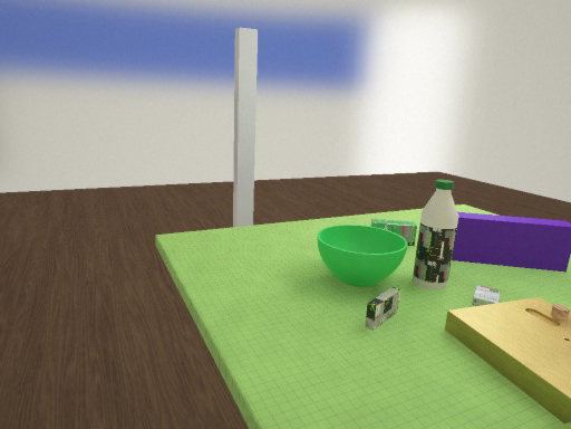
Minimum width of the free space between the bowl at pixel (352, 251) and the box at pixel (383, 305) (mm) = 44
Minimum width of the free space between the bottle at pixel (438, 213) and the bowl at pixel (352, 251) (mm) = 23
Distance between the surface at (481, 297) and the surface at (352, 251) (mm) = 240
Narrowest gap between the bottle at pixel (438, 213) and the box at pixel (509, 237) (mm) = 112
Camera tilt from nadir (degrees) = 74
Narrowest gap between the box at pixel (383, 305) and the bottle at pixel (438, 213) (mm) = 121
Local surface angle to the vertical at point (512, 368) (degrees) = 0
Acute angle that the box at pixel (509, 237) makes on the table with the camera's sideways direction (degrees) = 10
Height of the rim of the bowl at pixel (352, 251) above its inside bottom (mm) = 81
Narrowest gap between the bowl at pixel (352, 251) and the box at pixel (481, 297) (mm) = 133
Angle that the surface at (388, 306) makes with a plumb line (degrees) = 1
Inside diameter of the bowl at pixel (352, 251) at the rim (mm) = 158
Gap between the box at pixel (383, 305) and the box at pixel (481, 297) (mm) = 145
